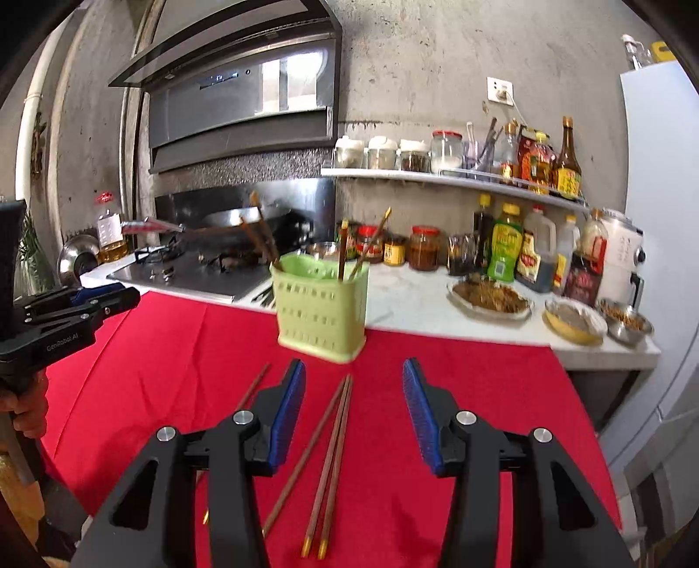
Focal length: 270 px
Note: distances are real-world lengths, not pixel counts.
The estimated distance from pixel (347,470) to pixel (448,291) is five hundred thirty-six millimetres.
Pixel (347,470) lies at roughly two hundred forty millimetres from the camera.
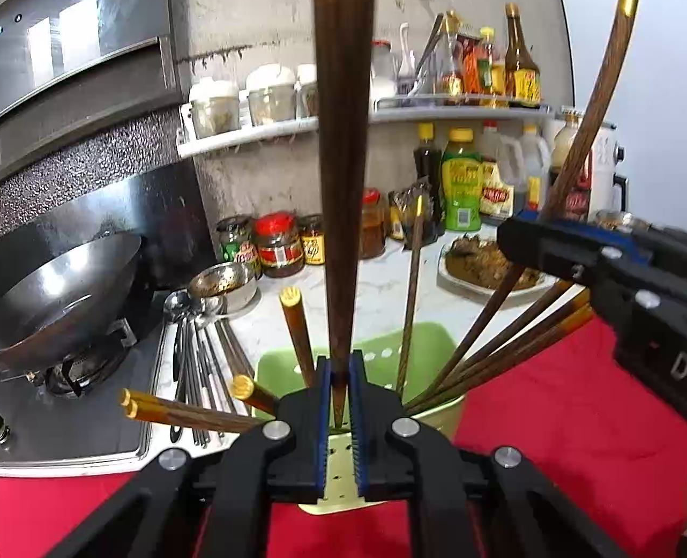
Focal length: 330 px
The estimated distance from pixel (391,146) to pixel (349,114) is six hundred eighty-three millimetres.
Pixel (308,493) lies at roughly sixty-five millimetres from the camera.
